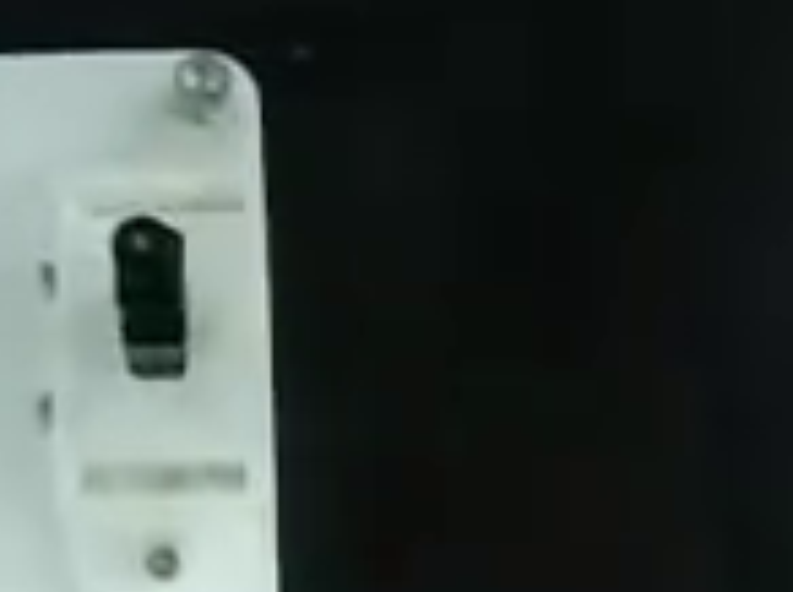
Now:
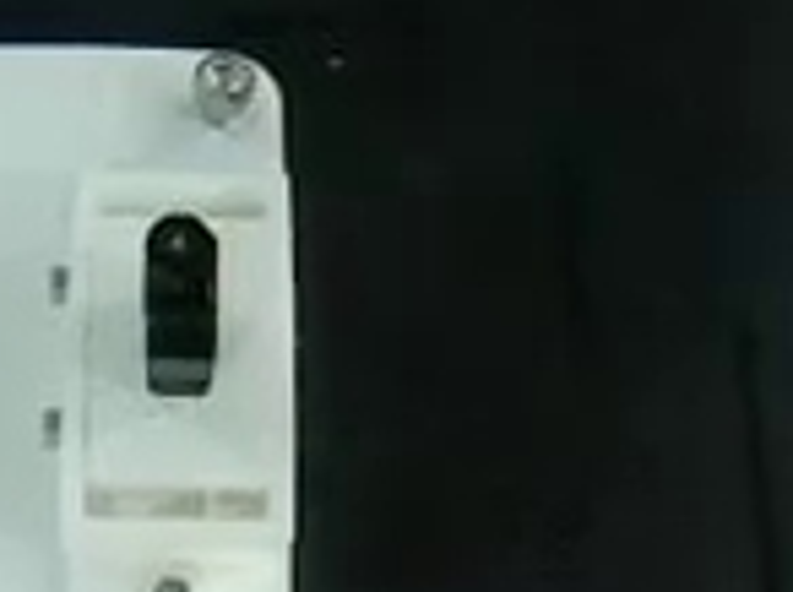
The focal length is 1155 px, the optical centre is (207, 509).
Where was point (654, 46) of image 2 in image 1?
[621, 26]
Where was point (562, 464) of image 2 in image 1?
[534, 432]
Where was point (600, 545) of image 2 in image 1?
[573, 509]
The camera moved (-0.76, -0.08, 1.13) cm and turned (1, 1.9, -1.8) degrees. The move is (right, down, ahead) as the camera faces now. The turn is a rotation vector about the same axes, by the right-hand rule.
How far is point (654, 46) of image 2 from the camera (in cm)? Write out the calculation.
In image 1: (621, 26)
Lens distortion: too large to triangulate
Depth ≈ 19.1 cm
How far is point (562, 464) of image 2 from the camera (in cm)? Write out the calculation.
In image 1: (534, 432)
Lens distortion: too large to triangulate
Depth ≈ 17.3 cm
